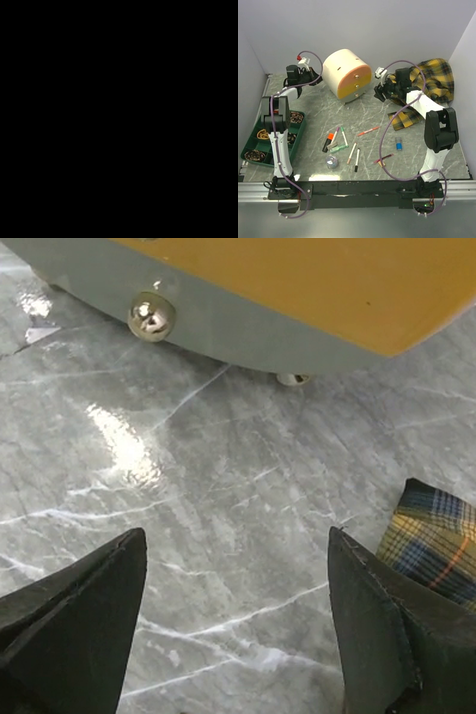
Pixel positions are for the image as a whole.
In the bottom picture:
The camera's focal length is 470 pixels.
jaw tips to the round knob at (x=152, y=315) forward along the gripper's pointing direction: 0.117 metres
fingertip plane to the yellow drawer at (x=337, y=258): 0.074 metres
the yellow drawer at (x=337, y=258) horizontal side vs hand: Right
lateral correction for the round knob at (x=152, y=315): 0.041 metres left
